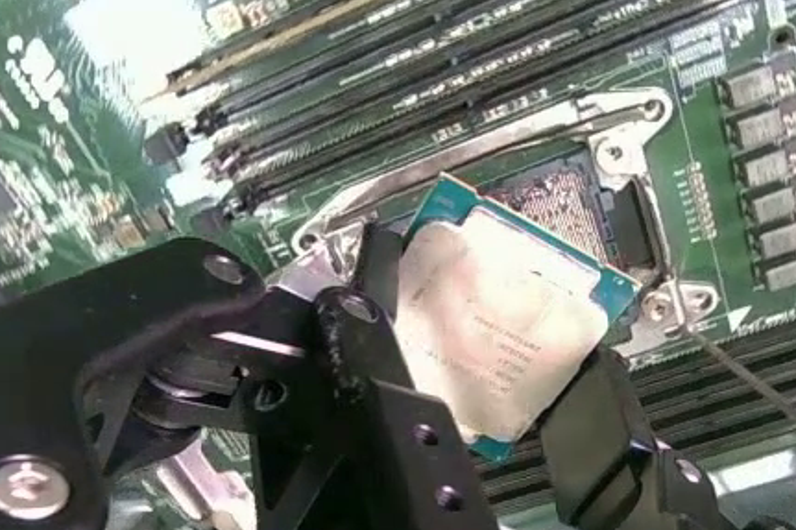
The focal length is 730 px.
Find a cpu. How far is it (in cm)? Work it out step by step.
Pixel: (503, 300)
Edge pixels: (399, 272), (571, 376)
Size in the image = sqrt((571 - 399)^2 + (376 - 272)^2) = 201 px
True size ≈ 4.1 cm
Distance = focal length * true size / size in the image = 730 * 4.1 / 201 = 14.9 cm
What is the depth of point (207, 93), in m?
0.175
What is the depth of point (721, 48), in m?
0.171
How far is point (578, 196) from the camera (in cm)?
18.8
